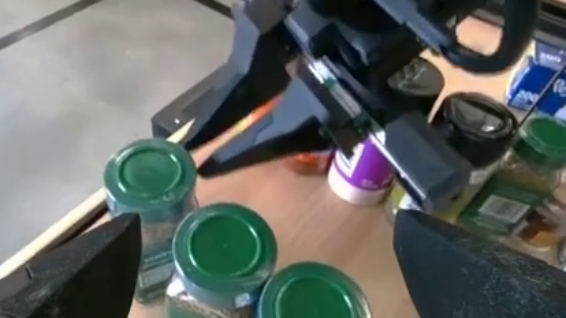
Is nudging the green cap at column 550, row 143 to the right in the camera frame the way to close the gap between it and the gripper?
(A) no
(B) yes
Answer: A
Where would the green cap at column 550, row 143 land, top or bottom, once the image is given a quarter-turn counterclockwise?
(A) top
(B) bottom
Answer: A
